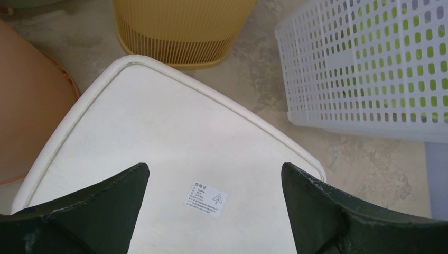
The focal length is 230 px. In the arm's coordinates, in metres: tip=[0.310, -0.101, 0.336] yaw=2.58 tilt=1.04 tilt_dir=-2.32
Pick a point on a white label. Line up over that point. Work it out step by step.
White label: at (206, 199)
Spot straight below the gripper: (186, 166)
Offset right in the picture: about 0.024 m
Offset up in the picture: about -0.039 m
Picture right, in the arm's axes = (cos(yaw), sin(yaw)) = (cos(2.58), sin(2.58)) = (-0.846, 0.533)
Picture up, in the arm's axes = (-sin(yaw), cos(yaw)) = (-0.533, -0.846)
Move = offset right * picture right + offset up * picture up = 0.024 * (-0.846, 0.533) + (-0.039) * (-0.533, -0.846) = (0.000, 0.046) m
Goal = tip + move = (0.310, -0.101) + (0.000, 0.046) = (0.310, -0.055) m
Length of the move = sqrt(0.000^2 + 0.046^2) = 0.046 m
Already lined up (within 0.02 m)? 0.046 >= 0.02, so no
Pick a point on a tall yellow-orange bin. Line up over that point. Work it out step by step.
Tall yellow-orange bin: at (182, 32)
Spot straight below the gripper: (186, 166)
Offset right in the picture: about -0.007 m
Offset up in the picture: about 0.208 m
Picture right, in the arm's axes = (cos(yaw), sin(yaw)) = (cos(2.58), sin(2.58)) = (-0.846, 0.533)
Picture up, in the arm's axes = (-sin(yaw), cos(yaw)) = (-0.533, -0.846)
Move = offset right * picture right + offset up * picture up = -0.007 * (-0.846, 0.533) + 0.208 * (-0.533, -0.846) = (-0.105, -0.180) m
Goal = tip + move = (0.310, -0.101) + (-0.105, -0.180) = (0.205, -0.281) m
Length of the move = sqrt((-0.105)^2 + (-0.180)^2) = 0.208 m
Already lined up (within 0.02 m)? 0.208 >= 0.02, so no
